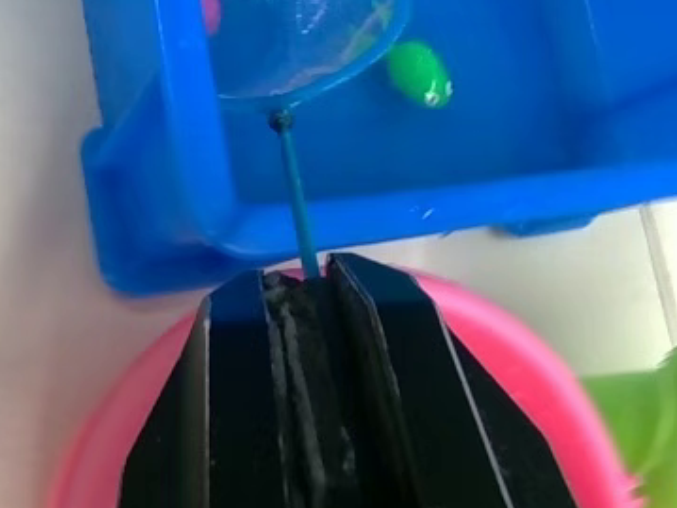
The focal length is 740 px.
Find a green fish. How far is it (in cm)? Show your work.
Location: (415, 67)
Edge pixels: (401, 94), (439, 57)
Size in pixels = √((439 - 401)² + (94 - 57)²) = 53 px
Actual size ≈ 1.7 cm
Depth = focal length × actual size / size in pixels = 740 × 1.7 / 53 = 23.7 cm
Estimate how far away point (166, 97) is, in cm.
14.8
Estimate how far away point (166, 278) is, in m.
0.201
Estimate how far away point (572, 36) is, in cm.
26.9
